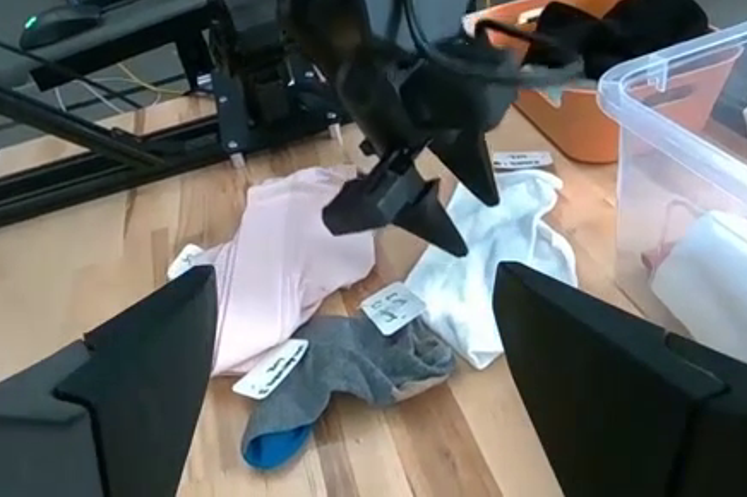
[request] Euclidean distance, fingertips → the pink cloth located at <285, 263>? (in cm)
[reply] About 30.3 centimeters.
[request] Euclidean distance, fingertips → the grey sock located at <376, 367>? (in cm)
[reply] About 25.0 centimeters.
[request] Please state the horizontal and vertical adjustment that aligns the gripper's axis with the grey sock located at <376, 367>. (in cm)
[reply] Right by 2.7 centimeters; down by 16.7 centimeters.
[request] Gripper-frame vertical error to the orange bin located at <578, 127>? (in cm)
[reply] Down by 5.8 centimeters.
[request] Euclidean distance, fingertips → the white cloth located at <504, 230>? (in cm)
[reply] About 34.4 centimeters.
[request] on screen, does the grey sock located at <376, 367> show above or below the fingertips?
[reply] Below.
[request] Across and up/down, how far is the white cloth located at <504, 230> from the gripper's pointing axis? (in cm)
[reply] Right by 13.5 centimeters; down by 12.4 centimeters.
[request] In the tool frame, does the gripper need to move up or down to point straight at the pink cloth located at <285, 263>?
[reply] Down.
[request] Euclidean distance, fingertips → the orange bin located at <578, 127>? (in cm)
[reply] About 40.8 centimeters.
